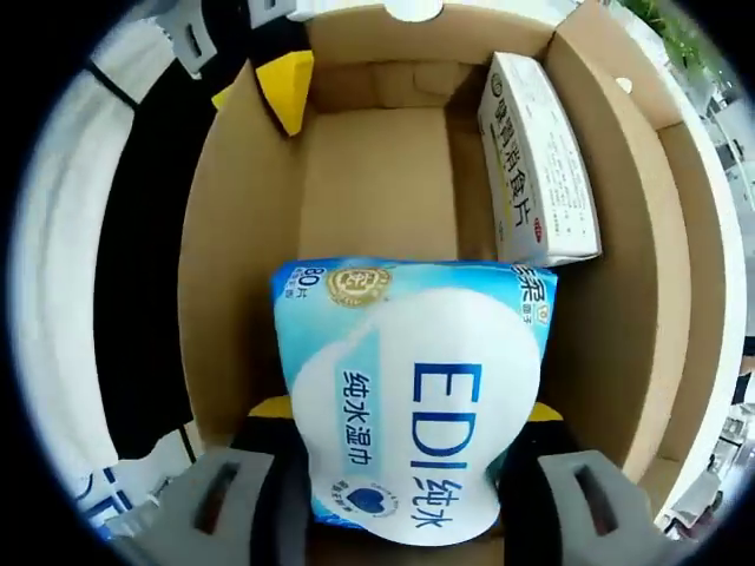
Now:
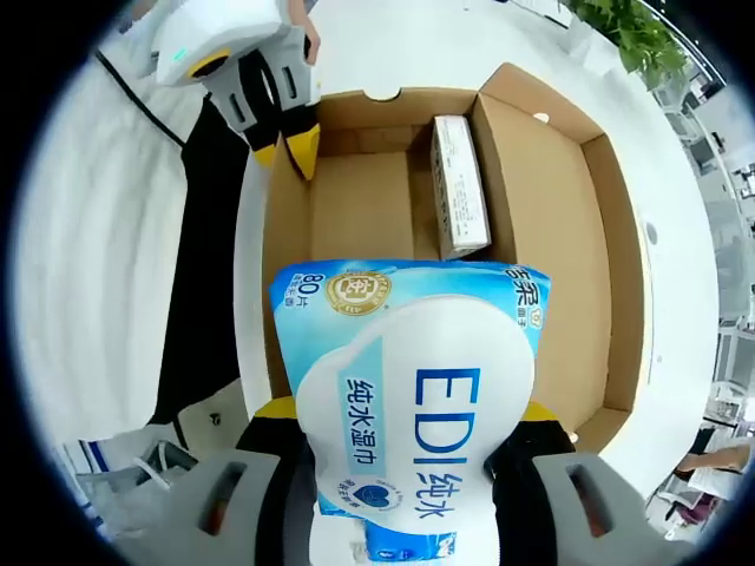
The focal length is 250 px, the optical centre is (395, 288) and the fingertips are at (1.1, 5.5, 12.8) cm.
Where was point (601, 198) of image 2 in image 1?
[683, 197]
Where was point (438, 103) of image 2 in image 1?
[497, 33]
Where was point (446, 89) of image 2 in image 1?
[510, 14]
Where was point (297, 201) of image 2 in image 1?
[276, 164]
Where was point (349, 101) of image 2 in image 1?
[362, 20]
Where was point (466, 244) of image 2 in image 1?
[568, 252]
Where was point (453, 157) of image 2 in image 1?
[535, 107]
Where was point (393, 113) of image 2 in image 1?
[429, 43]
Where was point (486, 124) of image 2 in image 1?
[584, 72]
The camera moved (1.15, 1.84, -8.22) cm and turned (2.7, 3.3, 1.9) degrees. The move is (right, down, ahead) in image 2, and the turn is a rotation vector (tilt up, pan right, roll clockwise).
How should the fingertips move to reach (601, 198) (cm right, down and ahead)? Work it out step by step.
Match in image 1: (683, 197)
Lens distortion: too large to triangulate
Estimated depth ~ 18.2 cm
Right of the camera ~ 21.5 cm
Down from the camera ~ -9.5 cm
Offset = (right, down, depth) - fingertips = (21.5, -9.5, 18.2) - (1.1, 5.5, 12.8) = (20.4, -15.0, 5.4) cm
If I closed now, would that point be between the fingertips? no
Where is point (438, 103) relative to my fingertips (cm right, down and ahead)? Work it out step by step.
Match in image 1: (497, 33)
Lens distortion: too large to triangulate
Estimated depth ~ 15.9 cm
Right of the camera ~ 3.4 cm
Down from the camera ~ -15.1 cm
Offset = (right, down, depth) - fingertips = (3.4, -15.1, 15.9) - (1.1, 5.5, 12.8) = (2.3, -20.6, 3.1) cm
If I closed now, would that point be between the fingertips? no
